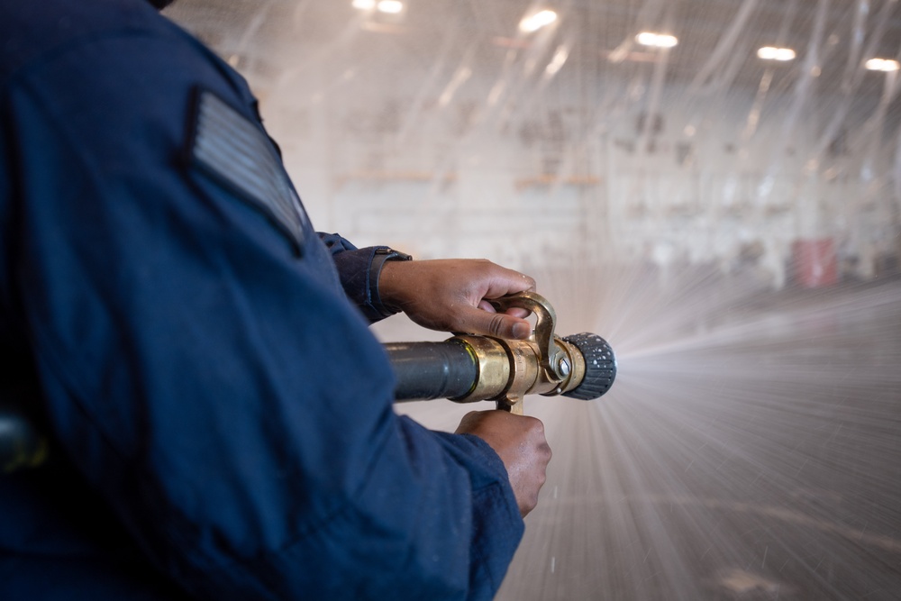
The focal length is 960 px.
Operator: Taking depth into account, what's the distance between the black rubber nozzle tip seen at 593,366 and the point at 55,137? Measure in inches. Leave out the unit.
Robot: 19.6
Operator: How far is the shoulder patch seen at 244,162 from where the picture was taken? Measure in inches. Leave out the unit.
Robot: 20.9
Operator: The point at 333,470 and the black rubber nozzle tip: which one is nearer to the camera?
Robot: point at 333,470
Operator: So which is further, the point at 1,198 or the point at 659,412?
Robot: point at 659,412
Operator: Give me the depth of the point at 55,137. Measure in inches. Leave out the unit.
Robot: 19.7
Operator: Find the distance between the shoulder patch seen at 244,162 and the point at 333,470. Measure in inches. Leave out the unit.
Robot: 6.9
